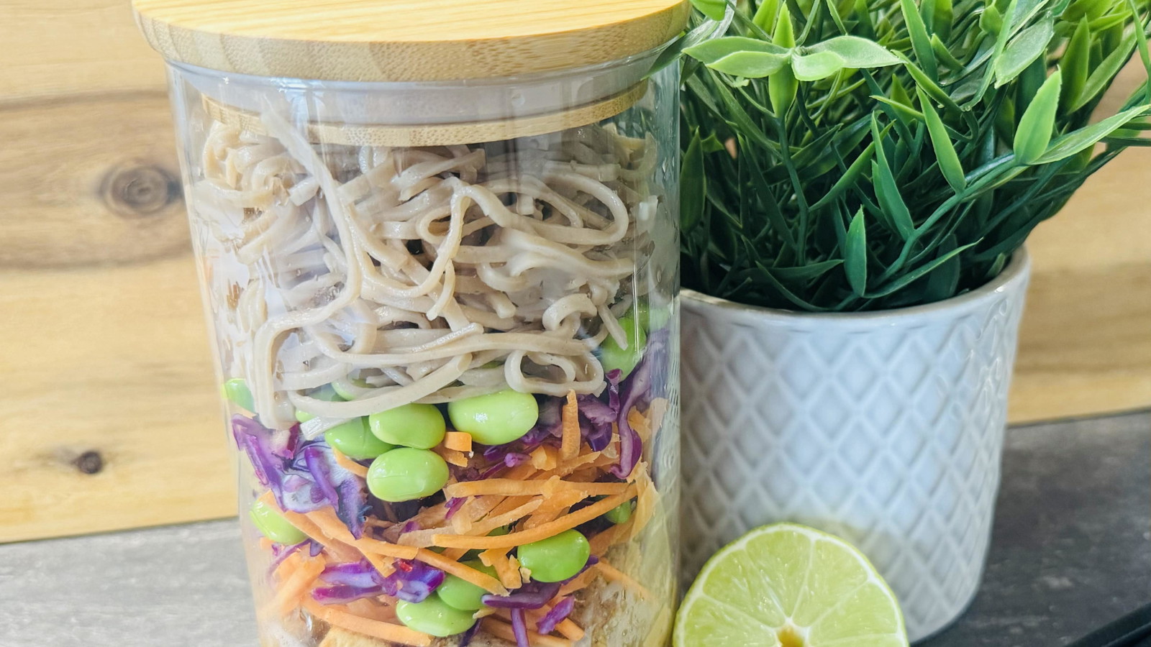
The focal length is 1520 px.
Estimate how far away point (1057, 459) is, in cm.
46.3
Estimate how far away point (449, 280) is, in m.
0.276
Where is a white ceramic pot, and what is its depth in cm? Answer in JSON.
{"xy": [855, 430], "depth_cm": 34.9}
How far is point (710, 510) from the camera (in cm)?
37.1
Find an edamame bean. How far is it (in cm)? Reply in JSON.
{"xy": [495, 415], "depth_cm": 28.7}
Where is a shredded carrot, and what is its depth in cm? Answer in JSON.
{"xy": [537, 531], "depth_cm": 29.8}
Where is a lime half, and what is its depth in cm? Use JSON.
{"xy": [790, 595], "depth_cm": 34.5}
